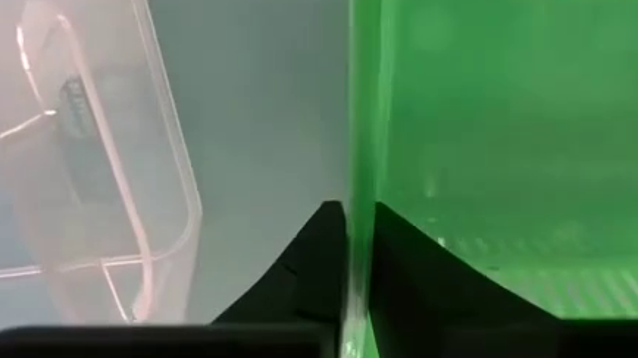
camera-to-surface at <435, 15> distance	12.0 centimeters
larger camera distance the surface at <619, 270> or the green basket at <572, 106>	The surface at <619, 270>
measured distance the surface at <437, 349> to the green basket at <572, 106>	9.6 centimeters
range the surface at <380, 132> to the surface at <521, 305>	7.6 centimeters
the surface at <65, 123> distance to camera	13.5 centimeters
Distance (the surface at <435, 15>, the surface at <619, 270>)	10.0 centimeters
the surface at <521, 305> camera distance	6.5 centimeters
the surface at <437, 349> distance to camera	6.4 centimeters
